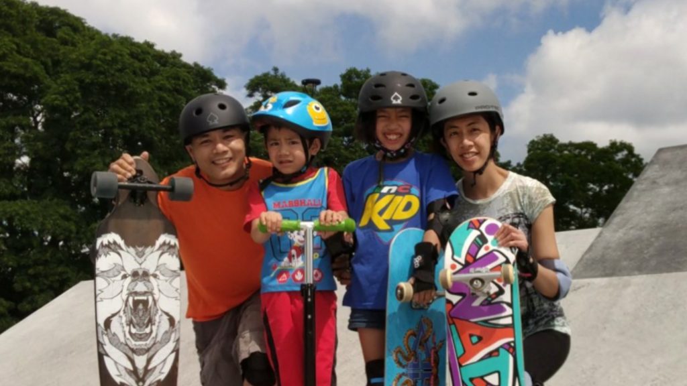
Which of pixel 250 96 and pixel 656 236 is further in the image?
pixel 250 96

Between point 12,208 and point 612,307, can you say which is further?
point 12,208

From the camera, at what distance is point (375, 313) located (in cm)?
325

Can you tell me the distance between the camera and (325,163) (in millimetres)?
20656

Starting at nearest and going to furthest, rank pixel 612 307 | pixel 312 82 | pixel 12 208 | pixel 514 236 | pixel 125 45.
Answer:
pixel 514 236 → pixel 312 82 → pixel 612 307 → pixel 12 208 → pixel 125 45

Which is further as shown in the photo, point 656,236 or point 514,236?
point 656,236

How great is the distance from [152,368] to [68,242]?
1536cm

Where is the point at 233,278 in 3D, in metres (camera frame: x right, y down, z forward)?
(-0.60, 0.47, 3.61)

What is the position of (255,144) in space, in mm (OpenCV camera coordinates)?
(-2436, -1343, 18172)

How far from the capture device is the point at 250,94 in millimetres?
24312

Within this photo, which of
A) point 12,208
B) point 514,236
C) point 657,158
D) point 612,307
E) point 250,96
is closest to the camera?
point 514,236

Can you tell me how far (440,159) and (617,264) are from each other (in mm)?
4408

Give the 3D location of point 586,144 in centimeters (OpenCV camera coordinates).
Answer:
(1127, -226, 3058)

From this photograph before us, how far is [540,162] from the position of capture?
29484 mm

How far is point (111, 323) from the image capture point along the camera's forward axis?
3373 millimetres

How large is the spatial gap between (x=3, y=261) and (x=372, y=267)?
52.9 feet

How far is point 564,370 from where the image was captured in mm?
5438

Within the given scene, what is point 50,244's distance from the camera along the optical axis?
1748cm

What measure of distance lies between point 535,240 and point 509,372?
2.10 ft

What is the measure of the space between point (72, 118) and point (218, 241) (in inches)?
591

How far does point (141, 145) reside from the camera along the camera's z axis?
18375mm

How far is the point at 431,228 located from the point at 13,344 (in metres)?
7.55

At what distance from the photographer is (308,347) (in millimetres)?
2924
